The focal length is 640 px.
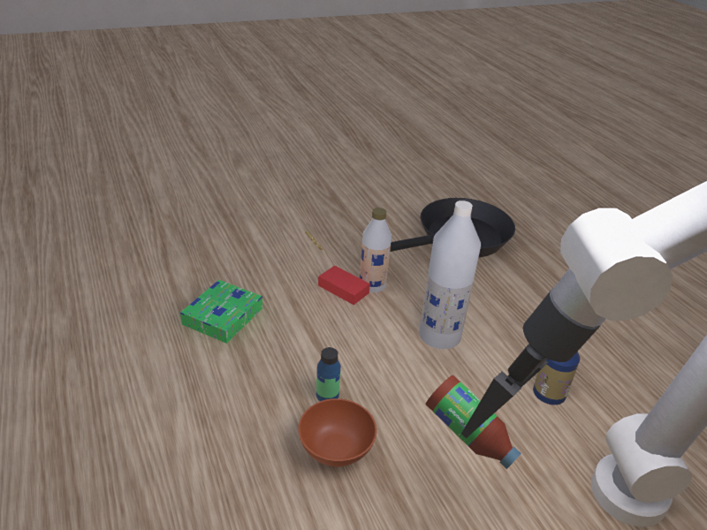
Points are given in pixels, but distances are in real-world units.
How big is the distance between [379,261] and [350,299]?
105 mm

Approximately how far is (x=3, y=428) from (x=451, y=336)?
818 mm

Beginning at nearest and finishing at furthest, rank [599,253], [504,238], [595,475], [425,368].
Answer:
[599,253] < [595,475] < [425,368] < [504,238]

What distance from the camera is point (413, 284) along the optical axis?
57.46 inches

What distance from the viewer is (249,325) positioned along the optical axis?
1.315m

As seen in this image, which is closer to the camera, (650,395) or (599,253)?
(599,253)

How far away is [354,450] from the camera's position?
106.8 centimetres

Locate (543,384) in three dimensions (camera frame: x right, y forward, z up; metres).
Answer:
(0.349, 1.170, -0.219)

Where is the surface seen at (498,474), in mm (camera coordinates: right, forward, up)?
(240, 1052, -346)

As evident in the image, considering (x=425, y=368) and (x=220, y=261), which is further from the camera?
(x=220, y=261)

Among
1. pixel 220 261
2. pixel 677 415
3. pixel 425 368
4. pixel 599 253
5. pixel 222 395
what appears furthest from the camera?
pixel 220 261

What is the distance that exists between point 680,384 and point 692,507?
0.277m

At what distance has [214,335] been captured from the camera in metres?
1.271

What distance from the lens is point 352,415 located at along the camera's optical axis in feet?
3.614

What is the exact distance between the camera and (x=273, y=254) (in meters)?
1.524

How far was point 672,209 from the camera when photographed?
691mm

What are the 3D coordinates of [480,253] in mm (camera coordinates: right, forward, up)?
(307, 1548, 27)

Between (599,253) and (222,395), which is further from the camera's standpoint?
(222,395)

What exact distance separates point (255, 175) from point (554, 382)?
3.457 feet

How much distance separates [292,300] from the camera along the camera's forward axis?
1.388 m

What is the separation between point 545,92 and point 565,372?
1703 mm

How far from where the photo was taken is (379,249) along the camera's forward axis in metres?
1.361

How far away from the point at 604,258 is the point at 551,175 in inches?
52.82
